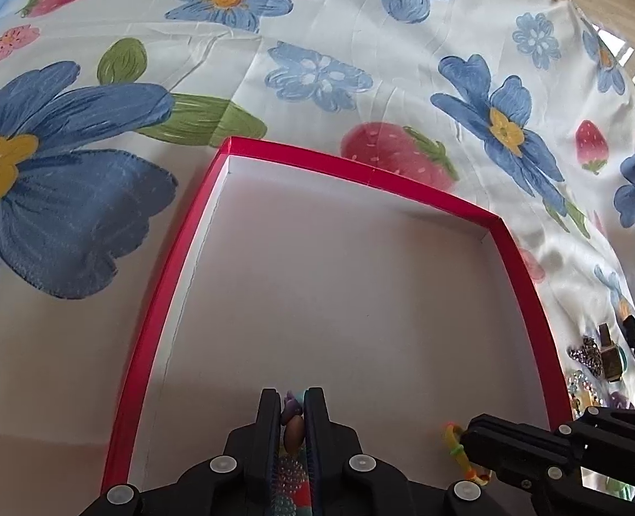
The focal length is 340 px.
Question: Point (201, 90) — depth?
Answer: That's 0.255 m.

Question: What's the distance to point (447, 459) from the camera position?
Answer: 0.132 m.

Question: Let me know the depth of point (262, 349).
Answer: Around 0.143 m.

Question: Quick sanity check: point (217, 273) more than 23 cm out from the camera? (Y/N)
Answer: N

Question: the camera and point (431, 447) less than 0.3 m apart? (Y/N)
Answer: Y

